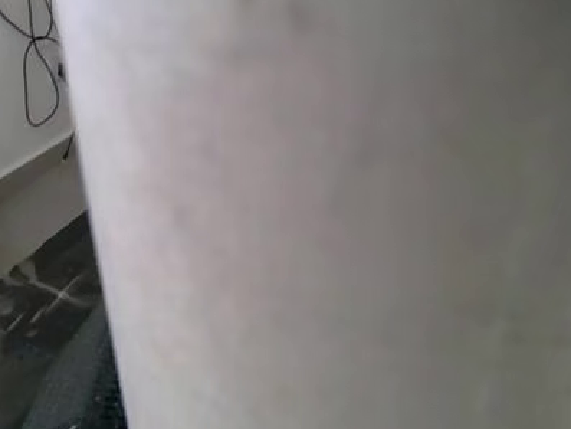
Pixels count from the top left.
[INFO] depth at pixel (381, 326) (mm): 52
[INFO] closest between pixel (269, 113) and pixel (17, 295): pixel (269, 113)
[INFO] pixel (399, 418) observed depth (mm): 57
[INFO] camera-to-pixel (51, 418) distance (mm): 64
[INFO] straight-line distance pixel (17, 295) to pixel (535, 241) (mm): 233
